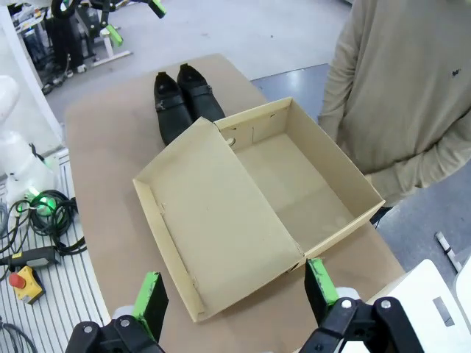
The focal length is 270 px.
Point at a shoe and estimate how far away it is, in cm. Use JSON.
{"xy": [202, 103], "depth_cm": 66.5}
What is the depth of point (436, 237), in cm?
147.2
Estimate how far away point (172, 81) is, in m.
0.68
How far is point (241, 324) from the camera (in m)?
0.45
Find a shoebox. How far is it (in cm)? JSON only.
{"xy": [252, 193], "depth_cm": 47.2}
